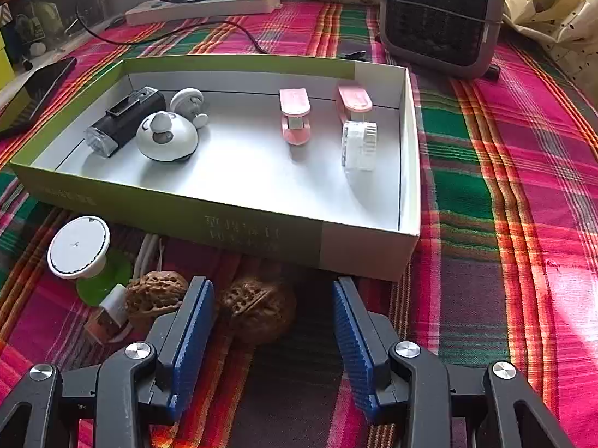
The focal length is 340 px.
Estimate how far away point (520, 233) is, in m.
0.150
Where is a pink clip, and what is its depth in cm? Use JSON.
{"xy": [293, 100], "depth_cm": 20.5}
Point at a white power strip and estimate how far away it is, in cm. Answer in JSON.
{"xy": [248, 1], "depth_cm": 42.4}
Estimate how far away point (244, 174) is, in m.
0.197
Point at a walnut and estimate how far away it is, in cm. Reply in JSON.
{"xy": [257, 309], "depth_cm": 11.8}
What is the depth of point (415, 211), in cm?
12.4
